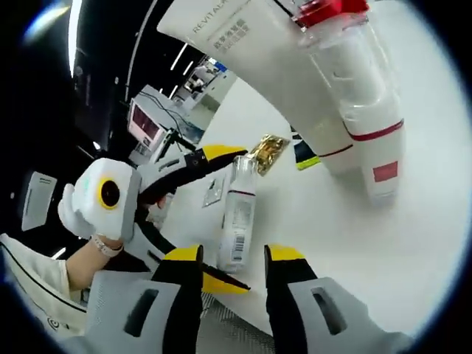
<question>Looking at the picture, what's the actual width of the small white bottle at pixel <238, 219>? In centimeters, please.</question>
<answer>2.8 cm.</answer>
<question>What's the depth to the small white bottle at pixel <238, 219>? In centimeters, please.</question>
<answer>14.3 cm.</answer>
